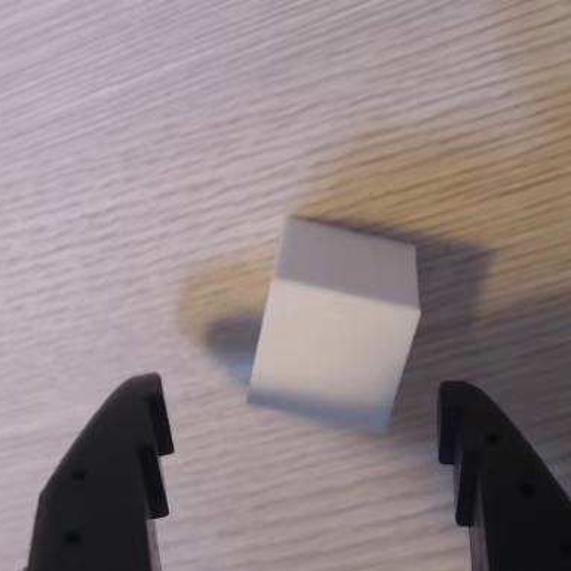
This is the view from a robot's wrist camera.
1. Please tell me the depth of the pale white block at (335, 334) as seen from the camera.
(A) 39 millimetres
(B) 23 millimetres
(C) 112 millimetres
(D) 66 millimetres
C
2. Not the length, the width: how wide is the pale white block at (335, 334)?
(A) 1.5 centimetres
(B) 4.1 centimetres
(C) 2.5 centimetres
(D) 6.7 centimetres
C
